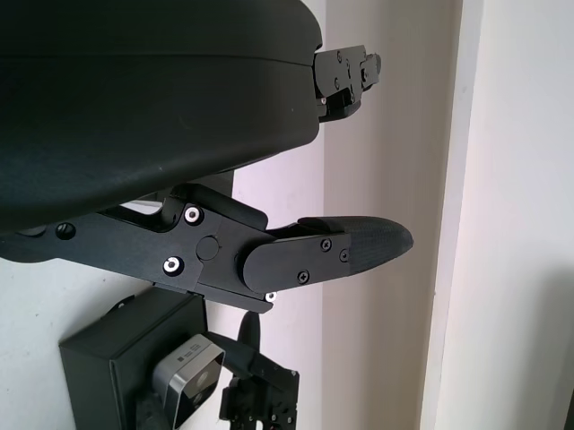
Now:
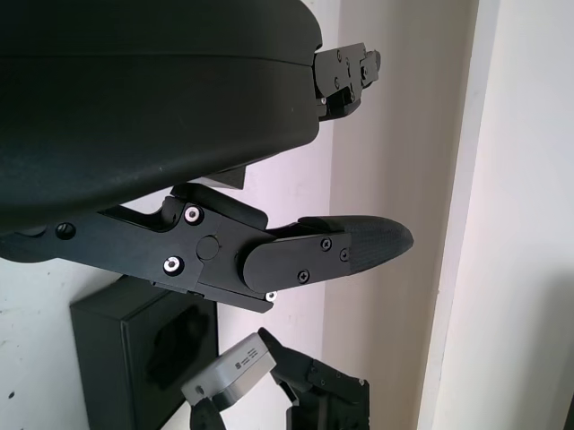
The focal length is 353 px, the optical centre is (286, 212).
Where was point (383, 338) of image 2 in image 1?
[383, 340]
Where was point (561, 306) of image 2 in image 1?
[557, 303]
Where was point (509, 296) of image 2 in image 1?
[506, 294]
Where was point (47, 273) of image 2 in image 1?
[34, 315]
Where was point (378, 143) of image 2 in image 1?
[370, 147]
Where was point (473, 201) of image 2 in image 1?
[467, 201]
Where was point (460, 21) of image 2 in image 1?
[446, 22]
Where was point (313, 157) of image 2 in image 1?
[304, 166]
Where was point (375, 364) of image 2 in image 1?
[376, 366]
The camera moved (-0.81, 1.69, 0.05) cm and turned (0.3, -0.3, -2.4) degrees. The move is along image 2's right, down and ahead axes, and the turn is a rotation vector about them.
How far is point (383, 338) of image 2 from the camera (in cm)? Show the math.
In image 1: (383, 340)
Lens distortion: small
Corrected for the turn = (383, 340) rotated by (-0.3, 0.3, 2.4) degrees = (380, 346)
Shift in y = 346 − 338 = 8 px, too small to triangulate
Estimated depth ≈ 70.5 cm
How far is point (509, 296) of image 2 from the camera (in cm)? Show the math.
In image 1: (506, 294)
Lens distortion: small
Corrected for the turn = (506, 294) rotated by (-0.3, 0.3, 2.4) degrees = (505, 305)
Shift in y = 305 − 296 = 9 px, too small to triangulate
Estimated depth ≈ 60.7 cm
